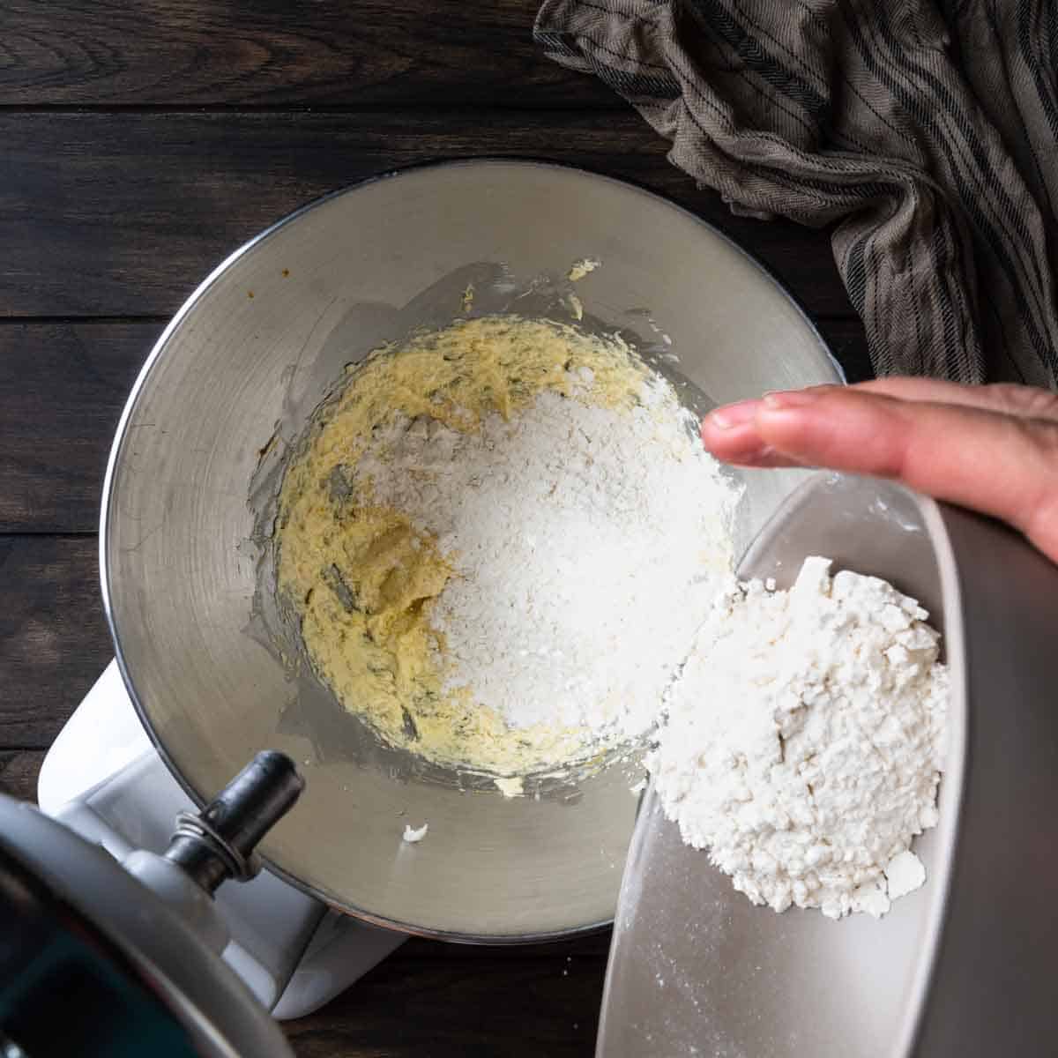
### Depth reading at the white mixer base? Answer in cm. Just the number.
50.1

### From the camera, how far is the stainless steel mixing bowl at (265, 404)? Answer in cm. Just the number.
49.7

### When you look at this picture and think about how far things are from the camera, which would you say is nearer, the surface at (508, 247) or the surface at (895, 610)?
surface at (895, 610)

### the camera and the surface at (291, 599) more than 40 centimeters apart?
Yes

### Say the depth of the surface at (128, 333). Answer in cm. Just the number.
57.0

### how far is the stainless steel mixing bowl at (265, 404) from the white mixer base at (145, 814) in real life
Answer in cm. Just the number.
13.5

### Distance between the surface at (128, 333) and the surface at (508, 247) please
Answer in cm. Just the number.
15.5

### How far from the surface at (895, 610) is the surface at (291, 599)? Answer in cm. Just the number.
19.7

